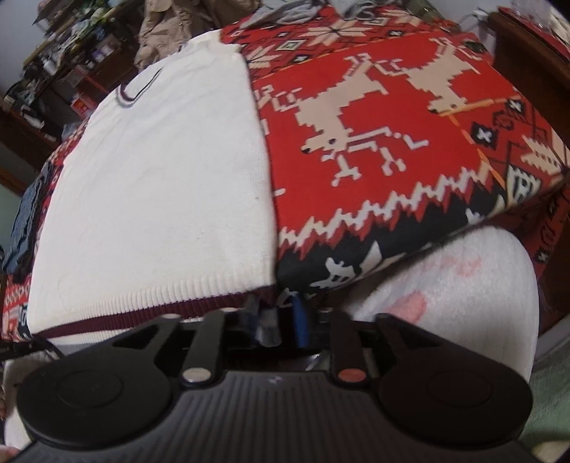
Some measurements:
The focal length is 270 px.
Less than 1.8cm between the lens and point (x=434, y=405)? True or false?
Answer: false
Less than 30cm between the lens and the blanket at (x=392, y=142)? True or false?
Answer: true
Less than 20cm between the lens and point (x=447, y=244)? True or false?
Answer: true
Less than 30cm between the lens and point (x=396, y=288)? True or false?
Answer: true
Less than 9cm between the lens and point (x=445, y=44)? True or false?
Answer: false
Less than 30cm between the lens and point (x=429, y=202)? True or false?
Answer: true
